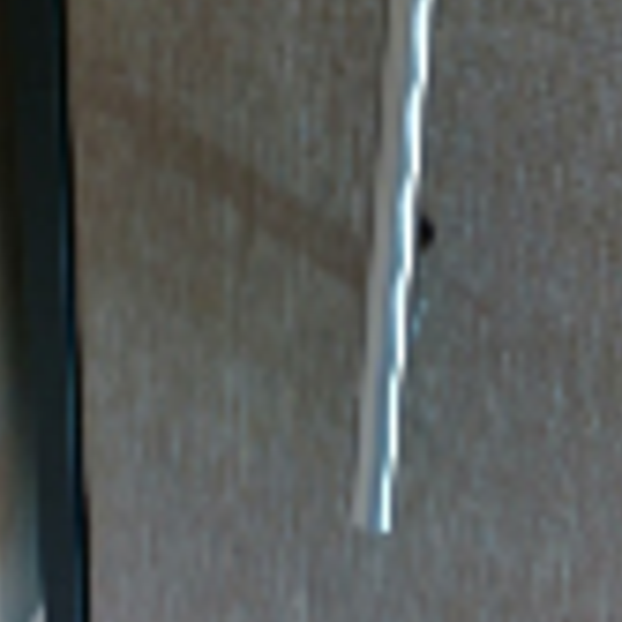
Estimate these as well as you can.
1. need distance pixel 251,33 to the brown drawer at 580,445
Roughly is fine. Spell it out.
Twelve centimetres.
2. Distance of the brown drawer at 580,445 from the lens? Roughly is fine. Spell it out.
Twenty-five centimetres.
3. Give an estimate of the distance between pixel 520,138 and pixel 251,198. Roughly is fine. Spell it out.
Seven centimetres.
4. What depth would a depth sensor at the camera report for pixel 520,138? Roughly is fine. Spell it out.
Twenty-three centimetres.
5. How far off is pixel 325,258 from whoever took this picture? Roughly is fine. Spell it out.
Twenty-five centimetres.
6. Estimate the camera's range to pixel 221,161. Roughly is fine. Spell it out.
Twenty-five centimetres.
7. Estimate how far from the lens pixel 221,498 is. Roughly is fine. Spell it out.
Twenty-eight centimetres.
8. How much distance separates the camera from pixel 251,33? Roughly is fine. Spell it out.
Twenty-four centimetres.
